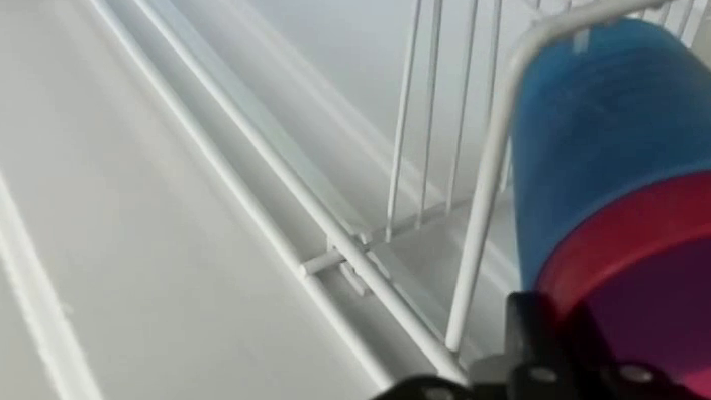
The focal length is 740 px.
> Locate a blue cup and estimate the distance from the camera (inches). Return JSON.
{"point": [622, 123], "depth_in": 6.6}
> What's the distance to the surface at (401, 223) from the camera position (inches)? Return JSON.
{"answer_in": 11.3}
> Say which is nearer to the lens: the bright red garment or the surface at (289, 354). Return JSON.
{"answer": null}
> The surface at (538, 155) — depth (inches)? Return JSON.
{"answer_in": 7.1}
